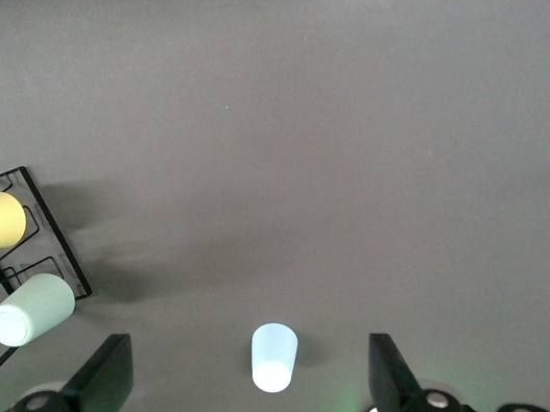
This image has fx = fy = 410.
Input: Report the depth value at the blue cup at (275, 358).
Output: 58.8cm
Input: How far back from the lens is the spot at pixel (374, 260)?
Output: 61.8cm
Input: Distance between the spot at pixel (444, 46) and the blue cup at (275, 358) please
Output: 48.3cm
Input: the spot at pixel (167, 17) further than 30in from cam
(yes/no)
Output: no
